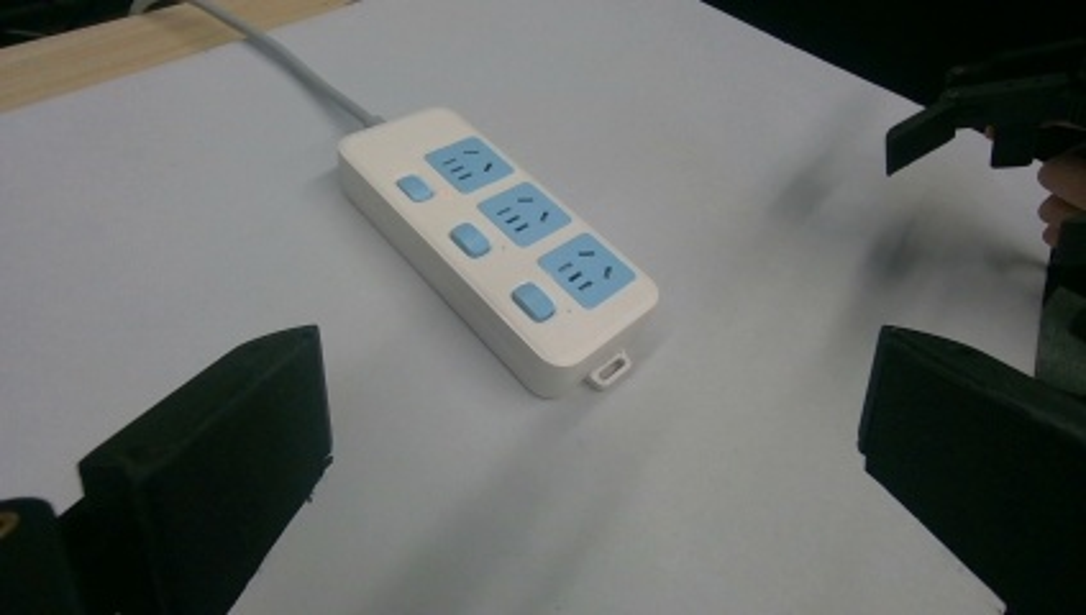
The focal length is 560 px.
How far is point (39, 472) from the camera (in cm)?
18.8
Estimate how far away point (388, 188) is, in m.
0.259
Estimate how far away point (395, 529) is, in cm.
19.8
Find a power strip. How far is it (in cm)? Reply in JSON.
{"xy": [498, 242], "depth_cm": 24.9}
